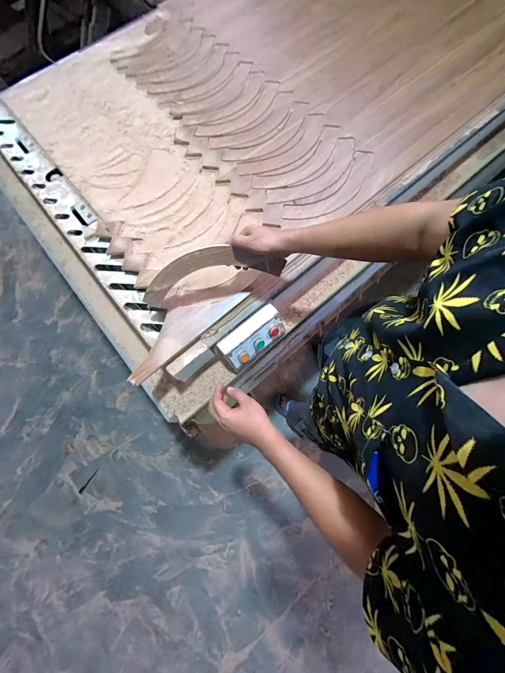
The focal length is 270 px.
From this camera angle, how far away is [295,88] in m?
0.901

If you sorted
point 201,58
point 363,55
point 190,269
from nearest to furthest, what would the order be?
point 190,269, point 363,55, point 201,58

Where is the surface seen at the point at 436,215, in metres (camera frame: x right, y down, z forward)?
(0.279, -0.184, 0.407)

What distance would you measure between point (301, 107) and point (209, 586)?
6.627 ft

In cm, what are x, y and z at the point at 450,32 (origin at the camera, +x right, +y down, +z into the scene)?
(68.3, -104.7, 92.8)

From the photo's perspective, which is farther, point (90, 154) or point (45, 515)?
point (45, 515)

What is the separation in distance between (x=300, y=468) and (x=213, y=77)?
4.165ft

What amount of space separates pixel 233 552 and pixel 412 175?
5.662 feet

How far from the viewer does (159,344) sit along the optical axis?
26.82 inches

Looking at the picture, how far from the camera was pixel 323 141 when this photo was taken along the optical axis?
0.844 metres

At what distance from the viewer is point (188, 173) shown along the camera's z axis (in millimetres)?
832

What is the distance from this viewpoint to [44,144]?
2.931 feet

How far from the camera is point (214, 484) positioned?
1.423 metres

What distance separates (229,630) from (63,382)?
152.2cm

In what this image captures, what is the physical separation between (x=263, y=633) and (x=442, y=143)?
2036 millimetres

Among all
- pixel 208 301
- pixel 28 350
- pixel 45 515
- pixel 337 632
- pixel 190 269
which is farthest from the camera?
pixel 28 350

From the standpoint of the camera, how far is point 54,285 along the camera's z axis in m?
1.758

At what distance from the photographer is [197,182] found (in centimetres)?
82.2

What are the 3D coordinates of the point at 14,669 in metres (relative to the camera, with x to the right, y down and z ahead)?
(-1.150, 1.611, 1.305)

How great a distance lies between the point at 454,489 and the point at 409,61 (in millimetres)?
1282

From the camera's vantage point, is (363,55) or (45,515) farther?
(45,515)

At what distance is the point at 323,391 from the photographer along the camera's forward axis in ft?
1.729

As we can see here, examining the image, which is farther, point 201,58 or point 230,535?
point 230,535
